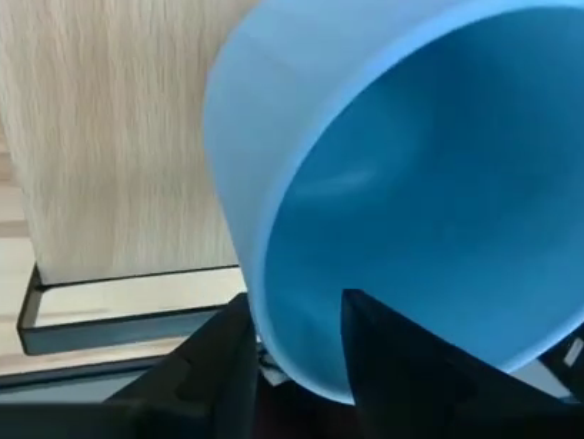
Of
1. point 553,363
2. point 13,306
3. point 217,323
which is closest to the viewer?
point 217,323

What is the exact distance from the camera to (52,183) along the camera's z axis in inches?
5.72

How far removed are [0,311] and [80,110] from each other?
27.1 centimetres

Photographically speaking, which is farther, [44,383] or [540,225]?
[44,383]

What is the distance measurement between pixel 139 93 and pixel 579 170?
12.6 cm

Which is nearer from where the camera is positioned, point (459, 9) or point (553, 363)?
point (459, 9)

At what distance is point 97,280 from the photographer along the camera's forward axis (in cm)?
16.7

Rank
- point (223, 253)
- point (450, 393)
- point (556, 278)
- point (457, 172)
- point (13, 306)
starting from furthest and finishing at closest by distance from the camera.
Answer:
1. point (13, 306)
2. point (223, 253)
3. point (457, 172)
4. point (556, 278)
5. point (450, 393)

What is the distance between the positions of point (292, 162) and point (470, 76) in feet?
0.30

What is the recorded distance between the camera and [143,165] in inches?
6.06

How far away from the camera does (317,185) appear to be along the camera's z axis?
16.9 cm

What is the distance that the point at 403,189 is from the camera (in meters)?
0.17

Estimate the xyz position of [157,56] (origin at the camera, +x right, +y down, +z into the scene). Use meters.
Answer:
(-0.041, -0.050, 0.140)

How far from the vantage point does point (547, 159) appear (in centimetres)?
13.2

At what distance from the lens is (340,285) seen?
0.15 metres

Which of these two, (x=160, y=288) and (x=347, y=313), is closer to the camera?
(x=347, y=313)

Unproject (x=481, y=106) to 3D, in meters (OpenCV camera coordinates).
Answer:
(0.056, -0.034, 0.143)

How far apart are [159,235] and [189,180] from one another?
0.02 m

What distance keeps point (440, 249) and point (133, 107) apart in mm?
108

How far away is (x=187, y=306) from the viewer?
0.529 feet

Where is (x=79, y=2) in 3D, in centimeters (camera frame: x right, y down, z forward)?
(-5.9, -6.1, 12.5)

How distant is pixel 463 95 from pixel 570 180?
1.57 inches

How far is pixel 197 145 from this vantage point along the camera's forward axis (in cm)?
15.7
